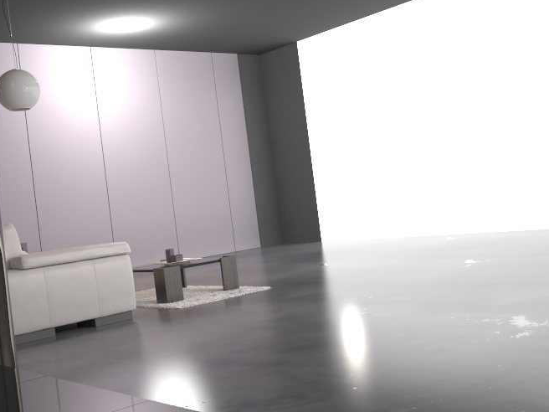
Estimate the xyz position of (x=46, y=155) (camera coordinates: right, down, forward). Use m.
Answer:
(-2.85, -0.63, 9.19)

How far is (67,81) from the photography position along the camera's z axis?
9.45 meters

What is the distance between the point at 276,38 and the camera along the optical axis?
10660mm

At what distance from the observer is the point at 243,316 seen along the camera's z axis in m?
4.58

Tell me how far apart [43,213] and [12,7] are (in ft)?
8.68

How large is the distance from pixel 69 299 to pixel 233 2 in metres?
4.81

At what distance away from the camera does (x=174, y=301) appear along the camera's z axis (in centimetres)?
564

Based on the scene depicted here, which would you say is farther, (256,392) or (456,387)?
(256,392)

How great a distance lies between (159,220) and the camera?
10203 mm

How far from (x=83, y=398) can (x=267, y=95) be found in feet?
33.5

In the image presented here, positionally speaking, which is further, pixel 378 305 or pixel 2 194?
pixel 2 194

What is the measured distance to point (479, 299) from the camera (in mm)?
4187

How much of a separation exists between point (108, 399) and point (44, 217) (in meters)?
7.89

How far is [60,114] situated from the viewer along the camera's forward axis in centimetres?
935

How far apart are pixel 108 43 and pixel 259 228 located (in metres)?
3.63

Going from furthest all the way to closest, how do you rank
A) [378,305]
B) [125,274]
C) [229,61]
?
[229,61] → [125,274] → [378,305]

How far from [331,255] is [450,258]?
1979 millimetres

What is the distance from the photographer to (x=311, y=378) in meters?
2.84

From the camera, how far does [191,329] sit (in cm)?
434

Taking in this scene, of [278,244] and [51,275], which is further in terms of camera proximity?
[278,244]

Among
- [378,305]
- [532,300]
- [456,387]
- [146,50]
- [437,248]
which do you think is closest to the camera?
[456,387]

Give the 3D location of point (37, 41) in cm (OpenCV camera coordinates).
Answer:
(-294, -204, 906)

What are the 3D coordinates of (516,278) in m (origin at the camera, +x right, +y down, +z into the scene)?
(1.56, 0.47, 4.83)
